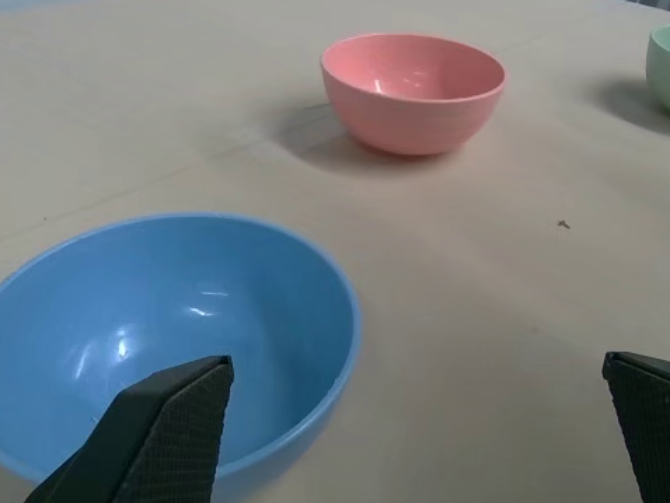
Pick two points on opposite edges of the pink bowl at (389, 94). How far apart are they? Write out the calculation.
Actual size ≈ 11.1 cm
Opposite edges: (328, 94), (499, 94)
Apparent size = 499 - 328 = 171 px
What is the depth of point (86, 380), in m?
0.224
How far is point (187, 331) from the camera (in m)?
0.246
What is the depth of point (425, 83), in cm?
42.2
